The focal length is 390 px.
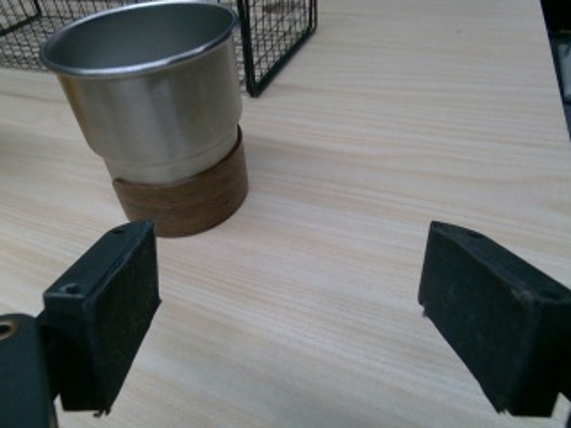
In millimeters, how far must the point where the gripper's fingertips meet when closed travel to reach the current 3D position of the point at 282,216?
78

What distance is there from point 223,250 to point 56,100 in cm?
22.5

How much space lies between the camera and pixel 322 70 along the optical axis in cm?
30.8

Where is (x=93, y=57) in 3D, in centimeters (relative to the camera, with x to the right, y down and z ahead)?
(-7.3, -6.0, 14.1)

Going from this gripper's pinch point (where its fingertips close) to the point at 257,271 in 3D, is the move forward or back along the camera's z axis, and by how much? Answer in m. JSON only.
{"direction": "forward", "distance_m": 0.054}

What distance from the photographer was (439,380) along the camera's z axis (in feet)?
0.43

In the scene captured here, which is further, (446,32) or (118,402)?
(446,32)

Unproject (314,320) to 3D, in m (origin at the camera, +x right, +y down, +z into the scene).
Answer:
(0.011, 0.040, 0.149)

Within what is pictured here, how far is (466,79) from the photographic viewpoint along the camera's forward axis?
11.19 inches

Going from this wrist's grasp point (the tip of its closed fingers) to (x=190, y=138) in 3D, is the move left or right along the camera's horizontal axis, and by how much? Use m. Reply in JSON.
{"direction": "left", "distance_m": 0.037}

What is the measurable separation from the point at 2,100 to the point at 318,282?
1.027 ft

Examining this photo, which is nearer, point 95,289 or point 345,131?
point 95,289

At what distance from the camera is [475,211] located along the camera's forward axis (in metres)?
0.19

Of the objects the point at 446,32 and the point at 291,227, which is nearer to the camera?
the point at 291,227

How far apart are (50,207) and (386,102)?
0.22m

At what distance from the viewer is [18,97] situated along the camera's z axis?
0.30 meters

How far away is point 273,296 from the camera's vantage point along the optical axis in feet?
0.52

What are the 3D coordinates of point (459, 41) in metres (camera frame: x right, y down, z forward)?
(0.144, -0.144, 0.335)

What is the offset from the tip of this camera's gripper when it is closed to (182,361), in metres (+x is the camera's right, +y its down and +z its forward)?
(-0.036, 0.047, 0.026)

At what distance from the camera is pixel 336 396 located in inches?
5.08

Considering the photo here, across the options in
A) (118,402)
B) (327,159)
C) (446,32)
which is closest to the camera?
(118,402)

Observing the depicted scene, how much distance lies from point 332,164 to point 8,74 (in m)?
0.33

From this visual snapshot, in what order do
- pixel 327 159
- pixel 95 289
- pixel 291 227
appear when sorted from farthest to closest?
pixel 327 159 → pixel 291 227 → pixel 95 289

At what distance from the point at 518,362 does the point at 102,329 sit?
0.07 m

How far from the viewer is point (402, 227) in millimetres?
183

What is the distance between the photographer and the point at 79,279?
64 mm

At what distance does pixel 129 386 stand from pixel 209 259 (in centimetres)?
6.1
